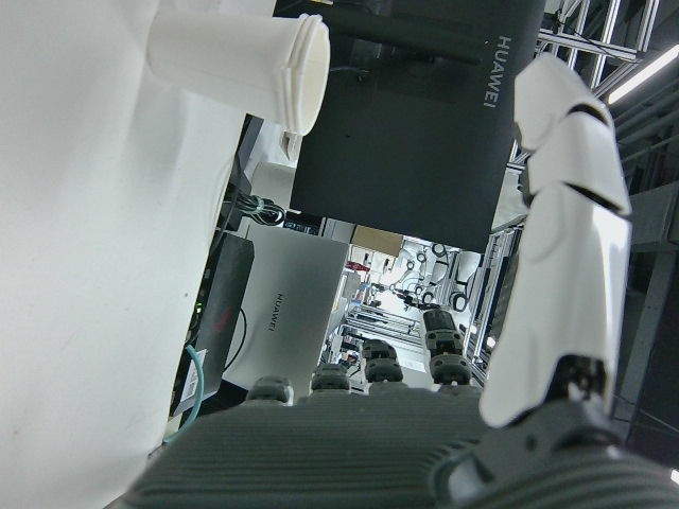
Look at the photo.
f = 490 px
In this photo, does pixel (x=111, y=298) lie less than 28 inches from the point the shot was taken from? Yes.
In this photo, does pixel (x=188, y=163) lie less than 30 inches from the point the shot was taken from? Yes.
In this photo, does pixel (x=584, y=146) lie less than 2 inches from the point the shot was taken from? No.
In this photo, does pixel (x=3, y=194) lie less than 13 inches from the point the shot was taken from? Yes.
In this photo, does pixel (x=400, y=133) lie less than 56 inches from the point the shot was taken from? Yes.
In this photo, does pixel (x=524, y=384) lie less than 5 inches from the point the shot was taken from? Yes.
